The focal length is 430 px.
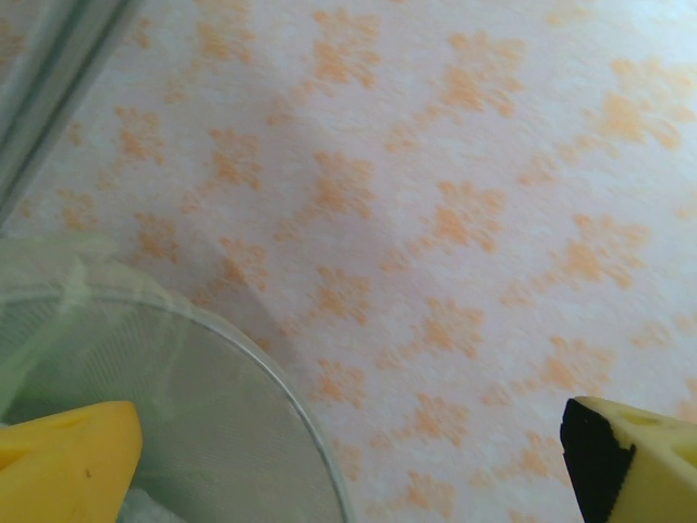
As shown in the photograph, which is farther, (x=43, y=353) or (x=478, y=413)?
(x=478, y=413)

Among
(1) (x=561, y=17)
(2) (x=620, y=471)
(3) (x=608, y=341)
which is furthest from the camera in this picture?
(3) (x=608, y=341)

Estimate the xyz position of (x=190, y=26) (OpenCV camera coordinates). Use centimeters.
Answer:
(-11.6, -17.8, 32.1)

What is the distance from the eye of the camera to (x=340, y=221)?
34.1 centimetres

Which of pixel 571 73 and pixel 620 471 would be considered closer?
pixel 620 471

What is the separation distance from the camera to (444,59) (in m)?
0.27

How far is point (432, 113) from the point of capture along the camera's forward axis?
28.9cm

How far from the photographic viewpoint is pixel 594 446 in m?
0.08

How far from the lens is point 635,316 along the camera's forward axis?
0.962 ft

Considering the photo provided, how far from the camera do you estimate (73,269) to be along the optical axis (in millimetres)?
199

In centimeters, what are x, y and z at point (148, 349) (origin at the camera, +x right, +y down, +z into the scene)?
(-11.2, 5.0, 24.6)

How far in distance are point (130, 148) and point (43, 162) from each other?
4.30 inches

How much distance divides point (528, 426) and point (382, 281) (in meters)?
0.17

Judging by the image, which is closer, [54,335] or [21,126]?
[54,335]

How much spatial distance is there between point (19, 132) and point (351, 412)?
0.39 m

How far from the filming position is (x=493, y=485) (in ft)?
1.27

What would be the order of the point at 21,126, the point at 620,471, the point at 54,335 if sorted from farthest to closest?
the point at 21,126 > the point at 54,335 > the point at 620,471

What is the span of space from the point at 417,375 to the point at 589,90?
24.6 cm

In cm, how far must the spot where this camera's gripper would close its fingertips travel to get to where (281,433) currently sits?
19.5

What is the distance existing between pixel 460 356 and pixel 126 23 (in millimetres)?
375

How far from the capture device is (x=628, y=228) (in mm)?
275

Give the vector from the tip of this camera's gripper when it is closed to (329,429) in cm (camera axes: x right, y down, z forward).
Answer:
(-1.5, 13.2, 33.3)

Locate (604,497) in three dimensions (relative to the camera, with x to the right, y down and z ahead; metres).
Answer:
(0.048, 0.043, 0.079)

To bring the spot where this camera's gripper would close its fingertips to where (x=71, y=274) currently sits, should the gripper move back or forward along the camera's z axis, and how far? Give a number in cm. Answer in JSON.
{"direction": "forward", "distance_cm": 10.3}

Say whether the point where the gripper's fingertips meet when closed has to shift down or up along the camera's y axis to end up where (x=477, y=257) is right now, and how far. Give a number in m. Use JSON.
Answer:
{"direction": "up", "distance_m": 0.038}

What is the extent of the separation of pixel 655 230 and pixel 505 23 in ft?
0.53

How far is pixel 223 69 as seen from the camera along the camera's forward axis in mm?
325
